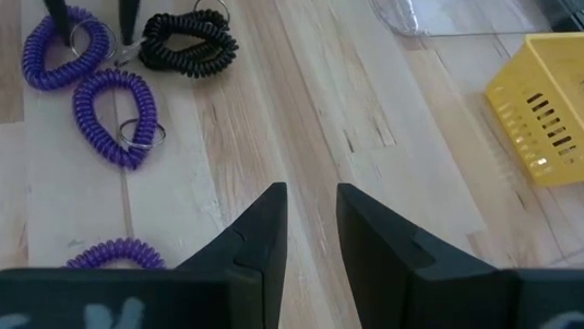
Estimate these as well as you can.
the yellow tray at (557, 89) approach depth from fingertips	13.8 centimetres
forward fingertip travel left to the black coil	12.2 centimetres
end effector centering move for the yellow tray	Right: 17.7 centimetres / up: 0.0 centimetres
